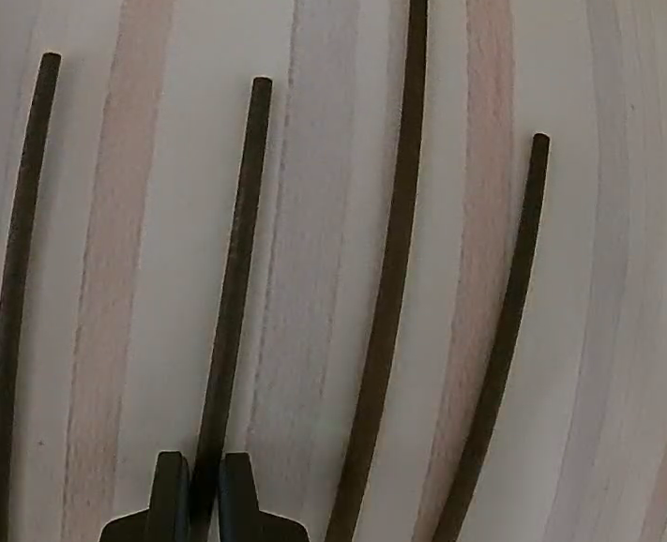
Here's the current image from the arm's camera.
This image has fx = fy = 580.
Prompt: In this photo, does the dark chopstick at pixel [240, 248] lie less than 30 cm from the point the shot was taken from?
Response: Yes

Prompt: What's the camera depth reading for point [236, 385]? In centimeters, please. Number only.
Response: 11.9

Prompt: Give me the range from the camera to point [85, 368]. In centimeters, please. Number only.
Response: 11.2

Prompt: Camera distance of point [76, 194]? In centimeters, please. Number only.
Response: 11.1

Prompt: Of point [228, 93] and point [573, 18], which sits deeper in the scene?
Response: point [573, 18]

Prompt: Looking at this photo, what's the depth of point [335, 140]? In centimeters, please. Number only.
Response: 12.4

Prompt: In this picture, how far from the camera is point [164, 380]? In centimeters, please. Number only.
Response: 11.6

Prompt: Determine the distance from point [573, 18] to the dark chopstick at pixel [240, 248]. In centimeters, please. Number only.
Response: 11.3

